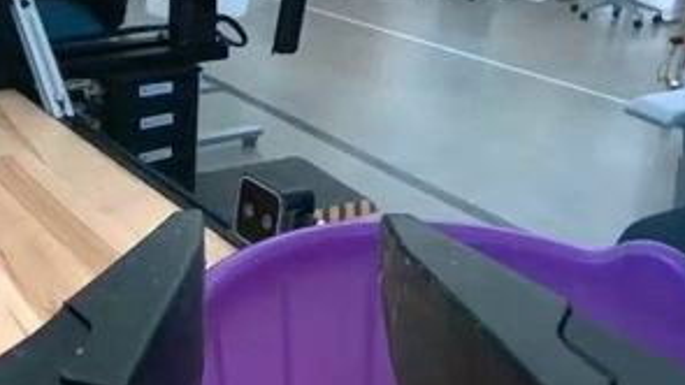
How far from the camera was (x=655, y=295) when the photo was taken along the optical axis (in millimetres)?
239

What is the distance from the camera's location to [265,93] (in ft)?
12.164

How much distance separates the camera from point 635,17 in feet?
17.627

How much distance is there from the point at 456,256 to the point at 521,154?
130.13 inches

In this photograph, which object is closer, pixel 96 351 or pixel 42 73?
pixel 96 351

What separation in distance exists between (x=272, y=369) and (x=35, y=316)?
21.1 centimetres

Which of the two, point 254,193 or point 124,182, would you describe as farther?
point 124,182

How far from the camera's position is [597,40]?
508.3 centimetres

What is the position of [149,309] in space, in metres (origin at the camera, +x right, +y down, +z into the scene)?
(-0.019, 0.012, 0.074)

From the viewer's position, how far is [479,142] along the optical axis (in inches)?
134.13

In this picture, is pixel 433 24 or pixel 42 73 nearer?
pixel 42 73

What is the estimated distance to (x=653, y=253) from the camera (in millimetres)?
240

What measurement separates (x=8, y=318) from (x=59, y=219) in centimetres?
11.7

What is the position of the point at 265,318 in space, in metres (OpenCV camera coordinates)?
(-0.025, 0.039, 0.240)

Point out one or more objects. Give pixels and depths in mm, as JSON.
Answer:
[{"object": "purple cup", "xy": [296, 351], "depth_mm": 251}]

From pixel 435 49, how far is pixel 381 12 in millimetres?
711

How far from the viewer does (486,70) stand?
4.450 m

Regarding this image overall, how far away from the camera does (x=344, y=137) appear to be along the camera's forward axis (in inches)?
128.34
